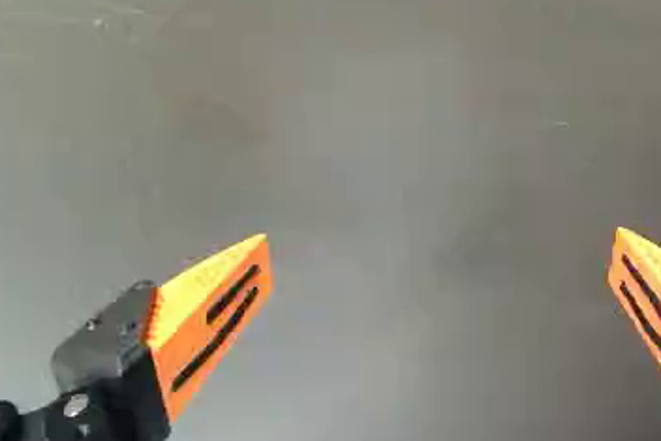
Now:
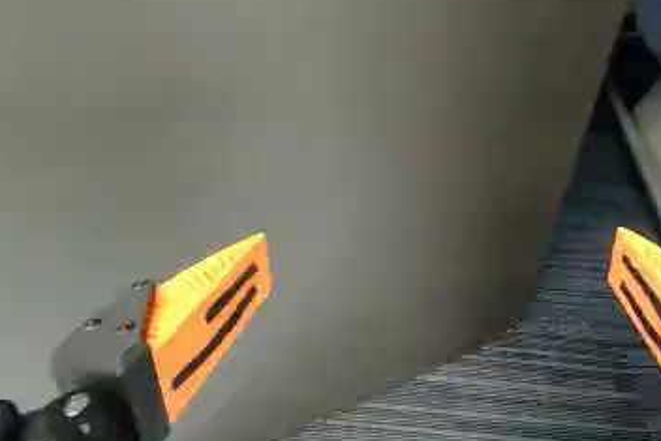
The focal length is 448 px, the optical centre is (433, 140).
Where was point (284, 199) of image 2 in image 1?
[335, 417]
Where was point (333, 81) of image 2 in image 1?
[450, 280]
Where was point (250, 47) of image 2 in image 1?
[345, 226]
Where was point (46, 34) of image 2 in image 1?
[38, 177]
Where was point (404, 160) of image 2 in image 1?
[515, 383]
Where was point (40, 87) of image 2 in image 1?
[16, 246]
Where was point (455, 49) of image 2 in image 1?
hidden
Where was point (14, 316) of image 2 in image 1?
out of view
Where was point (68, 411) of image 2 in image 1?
on the gripper
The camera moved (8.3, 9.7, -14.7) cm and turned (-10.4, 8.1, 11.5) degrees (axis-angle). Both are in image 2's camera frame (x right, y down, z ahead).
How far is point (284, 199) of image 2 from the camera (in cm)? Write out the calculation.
In image 1: (335, 417)
Lens distortion: small
Corrected for the turn = (335, 417) rotated by (10.4, -8.1, -11.5) degrees = (326, 340)
Shift in y = 340 − 199 = 141 px
Pixels from centre = 340 − 140 = 200 px
Depth = (focal length × move down − pixels from centre × move ahead) / shift = (448 × 9.7 − 200 × (-14.7)) / 141 = (4345.6 − (-2940)) / 141 = 7285.6 / 141 = 51.7 cm
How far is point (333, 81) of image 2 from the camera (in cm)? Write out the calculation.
In image 1: (450, 280)
Lens distortion: small
Corrected for the turn = (450, 280) rotated by (10.4, -8.1, -11.5) degrees = (406, 195)
Shift in y = 195 − 81 = 114 px
Pixels from centre = 195 − 140 = 55 px
Depth = (focal length × move down − pixels from centre × move ahead) / shift = (448 × 9.7 − 55 × (-14.7)) / 114 = (4345.6 − (-808.5)) / 114 = 5154.1 / 114 = 45.2 cm
